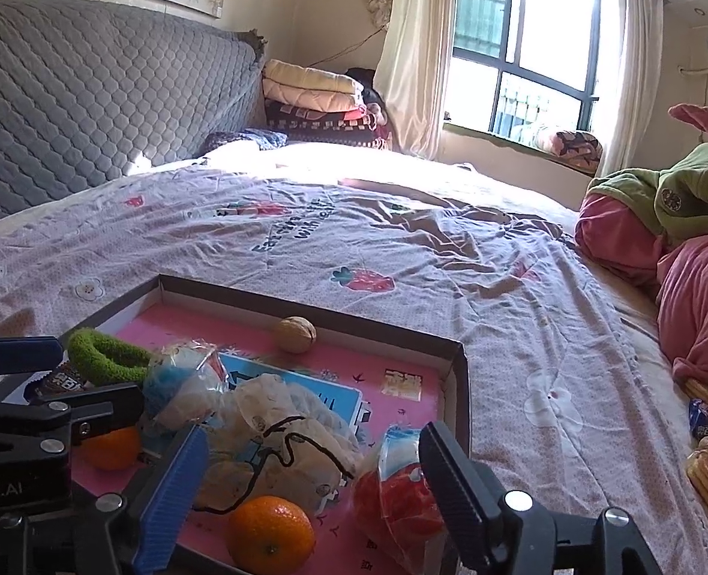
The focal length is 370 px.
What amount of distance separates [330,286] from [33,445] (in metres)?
0.370

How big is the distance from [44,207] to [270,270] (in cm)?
58.2

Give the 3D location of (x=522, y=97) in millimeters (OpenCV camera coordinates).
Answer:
(1631, -1839, 2914)

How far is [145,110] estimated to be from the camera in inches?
35.97

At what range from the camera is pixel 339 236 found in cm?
55.6

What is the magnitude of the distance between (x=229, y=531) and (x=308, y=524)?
0.115 feet

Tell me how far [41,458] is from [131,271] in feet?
1.200

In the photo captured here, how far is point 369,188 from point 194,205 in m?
0.423

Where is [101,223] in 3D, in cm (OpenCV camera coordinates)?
(-40.4, -11.8, 49.3)

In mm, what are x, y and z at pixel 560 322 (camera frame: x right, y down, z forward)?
(274, 39, 431)

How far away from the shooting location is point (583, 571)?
0.174 ft

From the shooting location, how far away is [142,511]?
60mm

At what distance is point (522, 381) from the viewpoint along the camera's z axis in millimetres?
311

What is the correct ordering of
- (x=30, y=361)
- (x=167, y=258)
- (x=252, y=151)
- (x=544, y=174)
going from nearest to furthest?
1. (x=30, y=361)
2. (x=167, y=258)
3. (x=252, y=151)
4. (x=544, y=174)

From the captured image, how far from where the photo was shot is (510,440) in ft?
0.798

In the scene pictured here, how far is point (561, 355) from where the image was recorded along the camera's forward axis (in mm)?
364

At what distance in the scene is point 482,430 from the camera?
0.252 m

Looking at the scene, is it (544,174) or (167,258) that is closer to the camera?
(167,258)

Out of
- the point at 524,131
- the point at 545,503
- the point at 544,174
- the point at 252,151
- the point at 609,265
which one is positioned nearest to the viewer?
the point at 545,503

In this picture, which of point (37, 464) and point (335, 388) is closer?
point (37, 464)

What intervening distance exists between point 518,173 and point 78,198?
2.793 metres

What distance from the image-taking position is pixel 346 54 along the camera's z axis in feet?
7.753

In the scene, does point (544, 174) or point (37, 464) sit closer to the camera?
point (37, 464)
